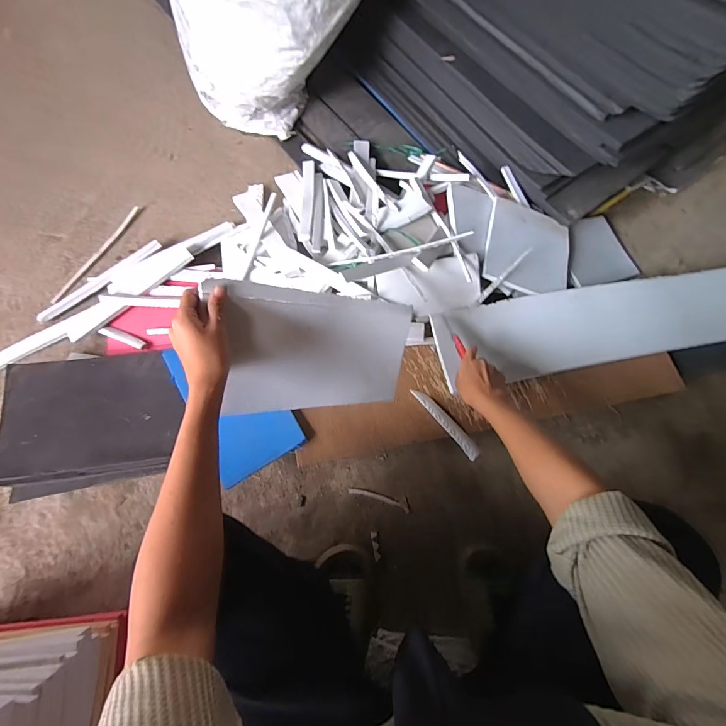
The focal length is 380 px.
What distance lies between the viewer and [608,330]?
0.691 meters

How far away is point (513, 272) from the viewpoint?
2.309 feet

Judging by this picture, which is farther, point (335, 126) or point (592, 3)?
point (335, 126)

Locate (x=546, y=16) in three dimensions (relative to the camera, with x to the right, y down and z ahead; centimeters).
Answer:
(29.3, -55.4, 60.5)

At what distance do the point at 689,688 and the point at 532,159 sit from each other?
786mm

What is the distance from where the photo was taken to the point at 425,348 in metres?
0.711

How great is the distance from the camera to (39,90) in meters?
1.023

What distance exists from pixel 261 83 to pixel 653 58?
0.705 metres

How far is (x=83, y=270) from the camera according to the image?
2.732ft

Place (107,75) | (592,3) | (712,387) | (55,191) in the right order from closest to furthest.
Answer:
(592,3) → (712,387) → (55,191) → (107,75)

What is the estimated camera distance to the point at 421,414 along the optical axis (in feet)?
2.181

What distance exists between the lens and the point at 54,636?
470mm

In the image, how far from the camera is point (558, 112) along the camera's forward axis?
0.659 metres

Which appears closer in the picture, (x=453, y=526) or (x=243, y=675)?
(x=243, y=675)

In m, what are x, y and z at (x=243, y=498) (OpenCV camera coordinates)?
(-0.215, 0.244, 0.681)

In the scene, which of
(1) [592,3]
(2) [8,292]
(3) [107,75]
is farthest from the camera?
(3) [107,75]

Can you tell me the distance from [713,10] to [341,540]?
0.901m

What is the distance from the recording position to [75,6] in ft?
3.844

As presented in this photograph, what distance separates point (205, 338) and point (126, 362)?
40.8 cm

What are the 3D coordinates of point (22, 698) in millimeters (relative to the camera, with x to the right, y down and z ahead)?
(-331, 326, 368)

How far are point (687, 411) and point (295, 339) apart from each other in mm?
777

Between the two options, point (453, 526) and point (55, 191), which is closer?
point (453, 526)

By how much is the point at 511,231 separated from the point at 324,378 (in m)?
0.481
